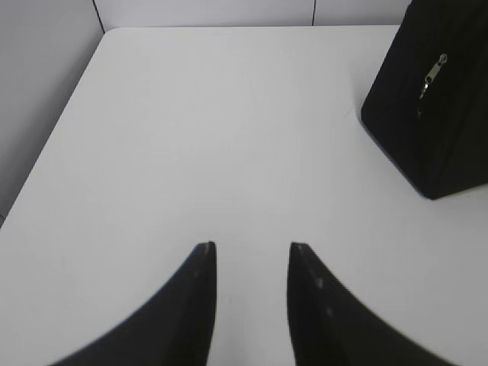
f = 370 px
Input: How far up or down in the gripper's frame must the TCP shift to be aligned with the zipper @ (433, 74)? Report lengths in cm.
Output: It's 2.9cm up.
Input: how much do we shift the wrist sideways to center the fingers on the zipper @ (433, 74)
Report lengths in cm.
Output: Just about 17.7cm to the right.
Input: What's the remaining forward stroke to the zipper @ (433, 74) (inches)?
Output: 10.6in along the approach axis.
